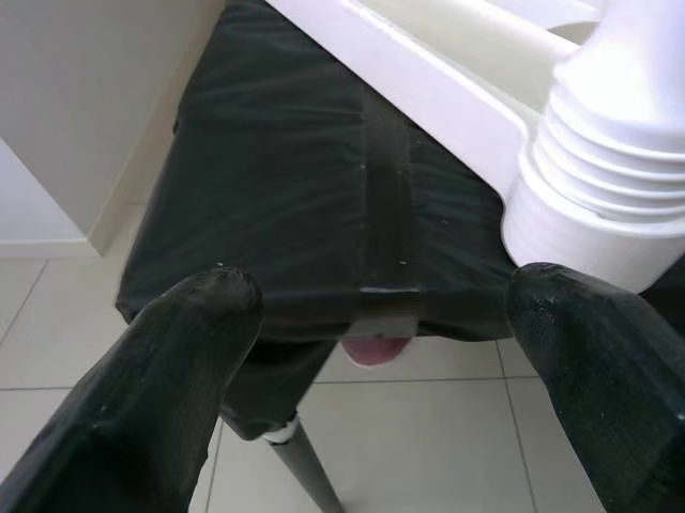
> Can you tell how far the spot at pixel <642, 408> is from the camera?
About 6.0 cm.
> Can you tell me which is farther away, the spot at pixel <447, 205> or the spot at pixel <634, 399>?
The spot at pixel <447, 205>.
> What is the distance between the camera and the spot at pixel <202, 388>?
About 7.1 cm.
> How far from the camera would you say the spot at pixel <560, 358> is?
About 8.0 cm.
> camera to the spot at pixel <151, 310> distance pls
About 7.4 cm.
